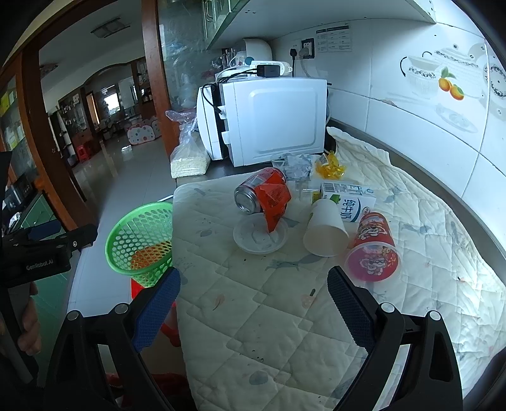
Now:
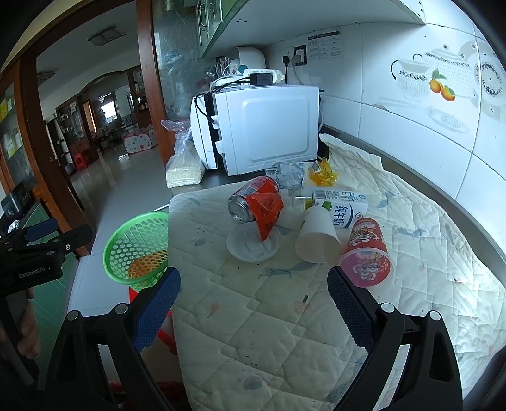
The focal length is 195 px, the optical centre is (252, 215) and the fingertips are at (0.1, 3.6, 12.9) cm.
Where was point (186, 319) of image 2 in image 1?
[190, 312]
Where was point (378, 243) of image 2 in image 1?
[386, 238]
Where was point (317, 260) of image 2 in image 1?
[325, 253]
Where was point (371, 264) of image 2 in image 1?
[378, 259]
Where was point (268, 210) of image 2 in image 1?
[276, 201]
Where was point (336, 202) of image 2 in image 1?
[344, 195]
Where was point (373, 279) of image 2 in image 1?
[380, 273]
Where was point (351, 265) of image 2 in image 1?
[358, 259]
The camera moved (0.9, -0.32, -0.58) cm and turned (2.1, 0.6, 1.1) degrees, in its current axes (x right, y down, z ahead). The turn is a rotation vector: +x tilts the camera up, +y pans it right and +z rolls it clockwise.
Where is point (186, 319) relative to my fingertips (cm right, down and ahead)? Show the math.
Match in image 1: (190, 312)
Lens distortion: too large to triangulate
Depth ≈ 24.8 cm
Right of the camera ≈ -9.8 cm
Down from the camera ≈ 15.6 cm
Offset = (right, down, depth) - fingertips = (-9.8, 15.6, 24.8) - (0.1, 3.6, 12.9) = (-9.9, 12.0, 11.9) cm
Between the fingers? no
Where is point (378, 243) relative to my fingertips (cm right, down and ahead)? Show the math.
Match in image 1: (386, 238)
Lens distortion: too large to triangulate
Depth ≈ 22.9 cm
Right of the camera ≈ 17.6 cm
Down from the camera ≈ 4.0 cm
Offset = (right, down, depth) - fingertips = (17.6, 4.0, 22.9) - (0.1, 3.6, 12.9) = (17.5, 0.4, 10.0) cm
Between the fingers? no
